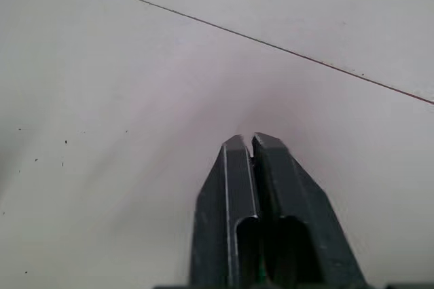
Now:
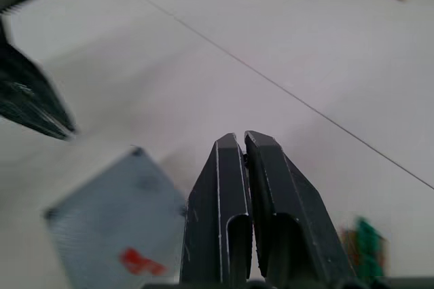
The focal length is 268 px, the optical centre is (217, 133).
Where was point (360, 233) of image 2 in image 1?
moved
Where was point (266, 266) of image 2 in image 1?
on the gripper
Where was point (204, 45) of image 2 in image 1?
out of view
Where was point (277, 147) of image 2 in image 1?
on the gripper
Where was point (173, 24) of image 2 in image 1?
out of view
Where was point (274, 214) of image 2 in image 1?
on the gripper
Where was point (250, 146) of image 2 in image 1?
on the gripper
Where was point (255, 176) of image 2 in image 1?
on the gripper
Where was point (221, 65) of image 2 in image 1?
out of view
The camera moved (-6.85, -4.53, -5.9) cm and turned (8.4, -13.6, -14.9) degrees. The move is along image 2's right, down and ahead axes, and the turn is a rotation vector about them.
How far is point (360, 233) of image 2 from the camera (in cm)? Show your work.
Match in image 1: it moved, so can't triangulate
Depth by eye ≈ 16.1 cm
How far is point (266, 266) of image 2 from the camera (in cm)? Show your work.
Match in image 1: it moves with the camera, so can't triangulate
Depth by eye ≈ 6.8 cm
